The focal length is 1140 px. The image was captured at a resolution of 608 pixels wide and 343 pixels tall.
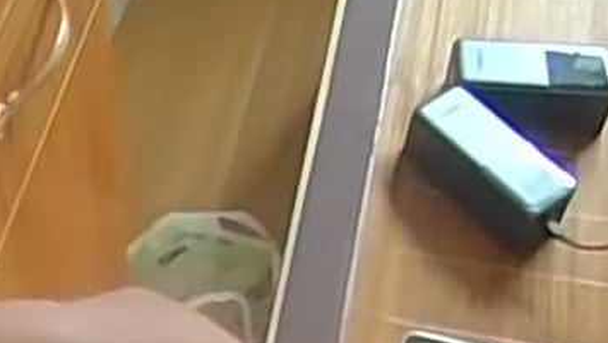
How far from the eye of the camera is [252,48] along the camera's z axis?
6.278ft

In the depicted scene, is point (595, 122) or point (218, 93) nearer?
point (595, 122)

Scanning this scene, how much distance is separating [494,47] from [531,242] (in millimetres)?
165

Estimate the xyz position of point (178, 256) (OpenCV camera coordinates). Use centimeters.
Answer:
(-12.2, 8.3, 111.3)

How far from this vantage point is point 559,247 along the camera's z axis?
32.96 inches

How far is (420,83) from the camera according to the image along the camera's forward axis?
0.980 metres

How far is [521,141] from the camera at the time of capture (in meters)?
0.855

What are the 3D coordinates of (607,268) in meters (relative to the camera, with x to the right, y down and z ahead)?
(0.221, 0.071, 0.834)

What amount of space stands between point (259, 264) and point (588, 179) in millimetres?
359

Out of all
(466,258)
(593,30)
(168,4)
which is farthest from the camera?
(168,4)

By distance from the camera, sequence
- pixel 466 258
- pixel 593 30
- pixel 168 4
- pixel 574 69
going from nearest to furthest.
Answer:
pixel 466 258
pixel 574 69
pixel 593 30
pixel 168 4

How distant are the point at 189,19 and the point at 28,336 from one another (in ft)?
5.556

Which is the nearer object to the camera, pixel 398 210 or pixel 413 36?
pixel 398 210

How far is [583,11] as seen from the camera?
1.055m

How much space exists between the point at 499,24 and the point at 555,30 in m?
0.057

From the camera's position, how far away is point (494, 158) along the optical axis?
85.7cm

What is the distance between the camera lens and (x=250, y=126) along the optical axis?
1983 mm

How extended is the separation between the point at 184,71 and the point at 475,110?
1.093 meters

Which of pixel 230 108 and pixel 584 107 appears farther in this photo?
pixel 230 108

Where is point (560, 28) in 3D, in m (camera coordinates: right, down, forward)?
(0.237, -0.132, 1.055)

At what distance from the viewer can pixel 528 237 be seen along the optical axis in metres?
0.845

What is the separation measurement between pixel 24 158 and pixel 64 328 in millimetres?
442

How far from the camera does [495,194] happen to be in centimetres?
85.5
